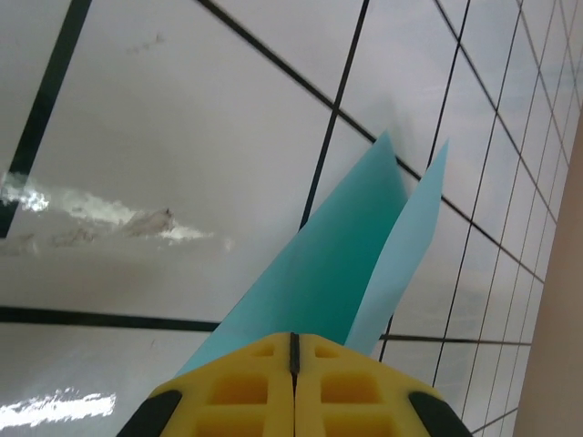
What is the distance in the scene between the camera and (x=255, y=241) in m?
0.138

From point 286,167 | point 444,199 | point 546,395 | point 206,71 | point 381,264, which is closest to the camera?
point 206,71

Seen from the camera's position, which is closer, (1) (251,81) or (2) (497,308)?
(1) (251,81)

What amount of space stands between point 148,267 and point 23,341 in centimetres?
3.5

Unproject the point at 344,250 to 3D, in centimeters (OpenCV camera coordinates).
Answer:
(2.7, 1.5, 17.9)

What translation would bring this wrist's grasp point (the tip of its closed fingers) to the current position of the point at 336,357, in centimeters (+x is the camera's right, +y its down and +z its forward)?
(0.9, -0.5, -1.7)

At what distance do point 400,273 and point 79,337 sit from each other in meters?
0.176

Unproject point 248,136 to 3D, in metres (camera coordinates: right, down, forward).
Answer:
(-0.015, -0.030, 0.129)

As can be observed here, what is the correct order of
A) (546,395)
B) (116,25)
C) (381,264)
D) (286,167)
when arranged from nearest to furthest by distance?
1. (116,25)
2. (286,167)
3. (381,264)
4. (546,395)

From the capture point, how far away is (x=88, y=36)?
0.090 m

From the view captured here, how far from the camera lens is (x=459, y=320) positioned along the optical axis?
12.31 inches

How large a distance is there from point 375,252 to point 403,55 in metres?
0.108

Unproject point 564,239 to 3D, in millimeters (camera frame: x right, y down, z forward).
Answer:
(466, 33, 606)

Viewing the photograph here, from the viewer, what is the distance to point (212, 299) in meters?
0.127

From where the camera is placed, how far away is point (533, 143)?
0.414 meters

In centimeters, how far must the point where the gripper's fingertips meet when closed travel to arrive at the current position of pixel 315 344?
1.3

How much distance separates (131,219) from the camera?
0.340ft

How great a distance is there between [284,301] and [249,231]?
3.8 cm

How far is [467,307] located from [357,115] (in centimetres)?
23.7

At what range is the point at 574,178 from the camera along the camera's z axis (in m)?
0.619

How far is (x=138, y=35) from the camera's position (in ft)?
0.323

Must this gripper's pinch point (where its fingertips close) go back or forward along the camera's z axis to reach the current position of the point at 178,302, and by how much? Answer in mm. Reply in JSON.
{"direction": "forward", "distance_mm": 24}

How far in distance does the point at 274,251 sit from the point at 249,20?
85 millimetres

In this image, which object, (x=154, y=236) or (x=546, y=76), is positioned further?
(x=546, y=76)

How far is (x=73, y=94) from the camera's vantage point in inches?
3.52

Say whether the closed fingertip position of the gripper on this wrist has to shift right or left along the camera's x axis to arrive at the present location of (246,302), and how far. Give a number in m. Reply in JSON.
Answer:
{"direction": "left", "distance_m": 0.018}
